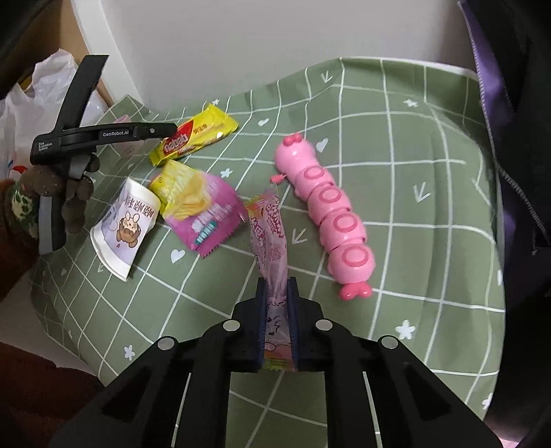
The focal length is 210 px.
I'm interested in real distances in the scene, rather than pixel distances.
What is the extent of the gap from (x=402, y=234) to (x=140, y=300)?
0.219 m

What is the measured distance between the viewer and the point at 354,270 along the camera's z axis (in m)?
0.121

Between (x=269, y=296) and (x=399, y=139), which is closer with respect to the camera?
(x=269, y=296)

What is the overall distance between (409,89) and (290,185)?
17.1 cm

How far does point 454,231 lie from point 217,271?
176 millimetres

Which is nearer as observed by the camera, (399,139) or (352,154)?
(399,139)

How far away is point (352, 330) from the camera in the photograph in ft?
0.400

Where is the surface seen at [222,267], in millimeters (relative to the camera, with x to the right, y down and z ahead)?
(-41, 27, 161)

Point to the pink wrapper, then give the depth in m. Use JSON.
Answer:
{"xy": [270, 227], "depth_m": 0.126}

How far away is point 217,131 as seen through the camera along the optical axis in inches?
9.45

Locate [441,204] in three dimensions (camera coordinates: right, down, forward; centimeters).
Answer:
(11.6, -1.9, 11.5)

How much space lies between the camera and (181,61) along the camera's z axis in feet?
0.793

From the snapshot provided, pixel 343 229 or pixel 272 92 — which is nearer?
pixel 343 229

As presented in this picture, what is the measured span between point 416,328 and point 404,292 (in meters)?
0.028

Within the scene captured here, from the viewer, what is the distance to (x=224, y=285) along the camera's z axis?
0.153m

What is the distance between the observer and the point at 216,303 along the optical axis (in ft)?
0.479

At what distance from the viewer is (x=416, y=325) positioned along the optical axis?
0.111m

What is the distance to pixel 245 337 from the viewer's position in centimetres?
7.5
